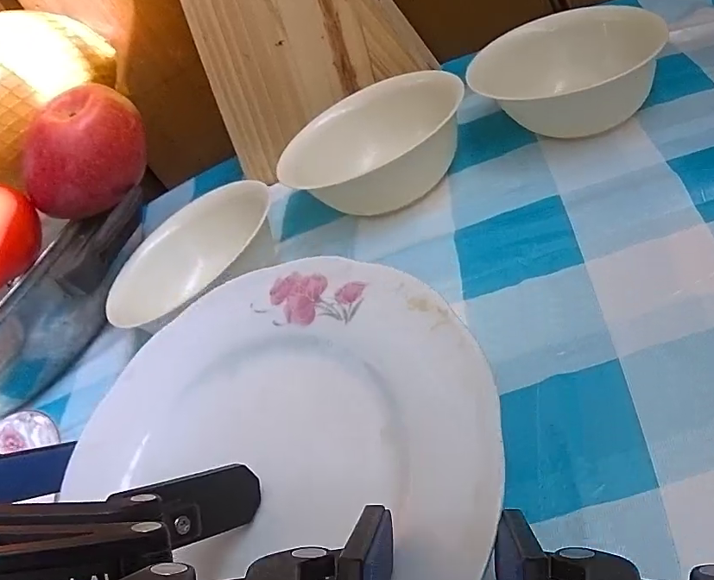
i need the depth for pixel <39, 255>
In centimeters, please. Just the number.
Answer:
37.2
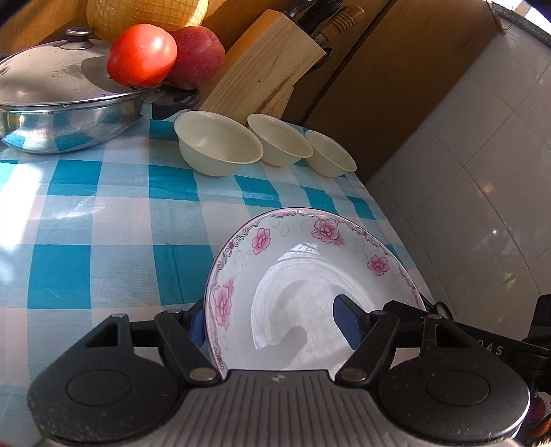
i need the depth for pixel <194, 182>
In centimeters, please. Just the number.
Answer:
27.3
